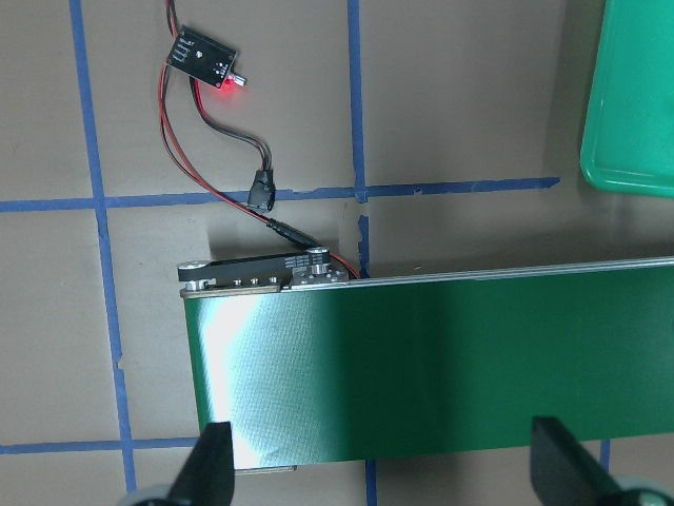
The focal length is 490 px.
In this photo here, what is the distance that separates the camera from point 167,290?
1.508ft

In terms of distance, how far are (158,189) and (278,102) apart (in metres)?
0.134

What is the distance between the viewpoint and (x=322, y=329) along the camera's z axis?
0.395 metres

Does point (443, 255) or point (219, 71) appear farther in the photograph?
point (443, 255)

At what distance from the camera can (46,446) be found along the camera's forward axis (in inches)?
18.97

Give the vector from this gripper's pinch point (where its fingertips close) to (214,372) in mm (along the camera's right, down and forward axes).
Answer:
(-115, 39, 239)

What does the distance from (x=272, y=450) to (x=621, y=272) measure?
323 millimetres

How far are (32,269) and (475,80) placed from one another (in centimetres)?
44.1

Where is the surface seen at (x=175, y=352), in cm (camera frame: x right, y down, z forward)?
(-15.8, 9.4, 46.9)

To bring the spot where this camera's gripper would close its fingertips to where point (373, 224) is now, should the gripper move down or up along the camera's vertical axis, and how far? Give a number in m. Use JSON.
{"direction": "up", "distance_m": 0.086}

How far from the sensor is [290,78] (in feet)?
1.418

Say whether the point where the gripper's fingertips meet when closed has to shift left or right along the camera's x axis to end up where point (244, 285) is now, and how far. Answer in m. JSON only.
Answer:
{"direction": "left", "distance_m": 0.090}

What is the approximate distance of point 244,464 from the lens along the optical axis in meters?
0.410

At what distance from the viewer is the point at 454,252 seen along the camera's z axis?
1.513 feet

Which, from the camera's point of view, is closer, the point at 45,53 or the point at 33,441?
the point at 45,53

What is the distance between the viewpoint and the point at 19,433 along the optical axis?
0.479 m

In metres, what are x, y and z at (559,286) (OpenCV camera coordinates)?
(0.178, 0.025, 0.396)

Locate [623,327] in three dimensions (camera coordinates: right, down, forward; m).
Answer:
(0.235, 0.060, 0.404)

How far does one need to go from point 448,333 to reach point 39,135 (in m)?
0.396

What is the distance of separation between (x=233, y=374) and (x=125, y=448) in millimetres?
178

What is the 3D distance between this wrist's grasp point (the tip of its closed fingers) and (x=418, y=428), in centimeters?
27.0

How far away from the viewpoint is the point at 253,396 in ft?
1.320

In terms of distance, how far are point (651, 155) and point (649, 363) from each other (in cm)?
18.9

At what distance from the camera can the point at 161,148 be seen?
43.9 cm

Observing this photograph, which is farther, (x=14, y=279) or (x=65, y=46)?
(x=14, y=279)
